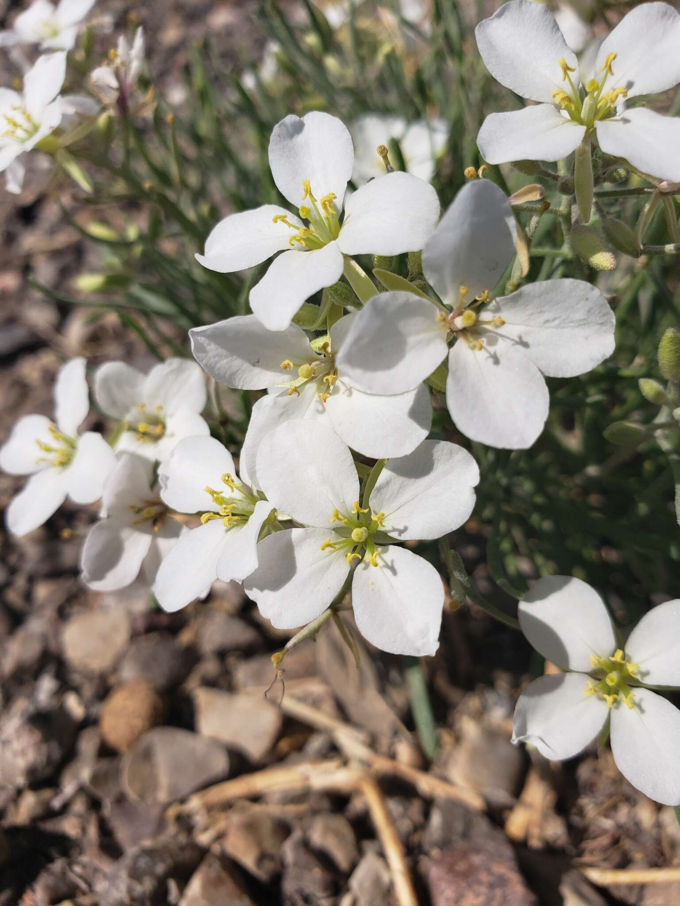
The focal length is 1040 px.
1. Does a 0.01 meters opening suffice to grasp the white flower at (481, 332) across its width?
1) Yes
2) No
2)
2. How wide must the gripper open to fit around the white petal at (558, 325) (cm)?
0.9 centimeters
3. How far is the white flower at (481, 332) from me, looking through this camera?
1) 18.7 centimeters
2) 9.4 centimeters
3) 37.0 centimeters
2)
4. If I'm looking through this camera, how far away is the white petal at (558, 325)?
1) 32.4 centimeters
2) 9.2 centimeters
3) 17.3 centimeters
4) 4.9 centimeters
2)
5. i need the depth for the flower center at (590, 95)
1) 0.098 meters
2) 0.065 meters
1)
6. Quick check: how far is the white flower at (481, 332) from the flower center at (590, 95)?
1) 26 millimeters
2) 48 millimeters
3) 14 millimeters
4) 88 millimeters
1)
